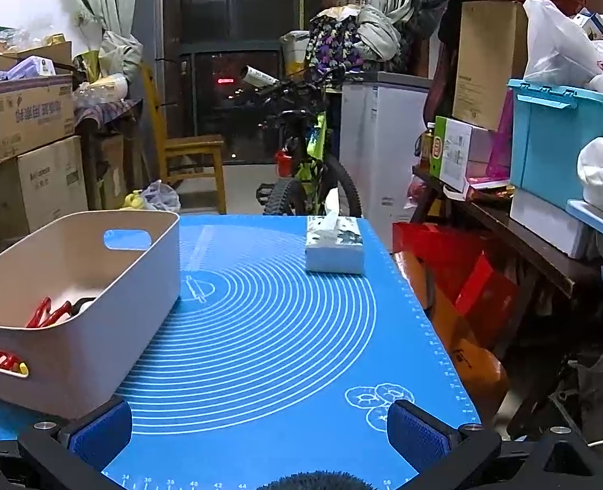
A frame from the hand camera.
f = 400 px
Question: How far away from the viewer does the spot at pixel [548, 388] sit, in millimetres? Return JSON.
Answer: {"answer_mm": 788}

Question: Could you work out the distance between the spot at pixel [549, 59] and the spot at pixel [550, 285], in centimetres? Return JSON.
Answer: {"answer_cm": 54.0}

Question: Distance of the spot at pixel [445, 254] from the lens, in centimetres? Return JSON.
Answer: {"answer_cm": 126.3}

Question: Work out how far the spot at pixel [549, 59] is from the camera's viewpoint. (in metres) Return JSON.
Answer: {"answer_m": 0.693}

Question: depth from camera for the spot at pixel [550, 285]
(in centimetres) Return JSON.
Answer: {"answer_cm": 86.1}

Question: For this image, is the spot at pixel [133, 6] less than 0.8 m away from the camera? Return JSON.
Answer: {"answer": false}

